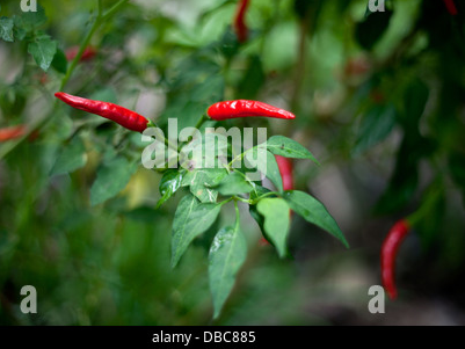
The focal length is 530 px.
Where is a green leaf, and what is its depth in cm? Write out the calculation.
Position in the image: (225, 263)
Edge pixels: (213, 318), (237, 219)
Apparent size = √((237 − 213)² + (318 − 219)²) = 102 px
True size ≈ 3.5 cm
Distance from the camera = focal length × true size / apparent size = 530 × 3.5 / 102 = 18.2 cm
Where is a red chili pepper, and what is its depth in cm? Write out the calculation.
Position in the image: (107, 111)
Edge pixels: (55, 94), (147, 124)
Apparent size = √((147 − 55)² + (124 − 94)²) = 97 px
True size ≈ 4.3 cm
Distance from the camera = focal length × true size / apparent size = 530 × 4.3 / 97 = 23.5 cm
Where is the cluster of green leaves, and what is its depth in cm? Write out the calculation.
Position in the image: (237, 191)
Edge pixels: (172, 238), (315, 161)
Apparent size = √((315 − 172)² + (238 − 161)²) = 162 px
True size ≈ 5.9 cm
Distance from the camera = focal length × true size / apparent size = 530 × 5.9 / 162 = 19.3 cm
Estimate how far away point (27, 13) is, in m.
0.235
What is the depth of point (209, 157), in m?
0.207
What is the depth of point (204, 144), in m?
0.209
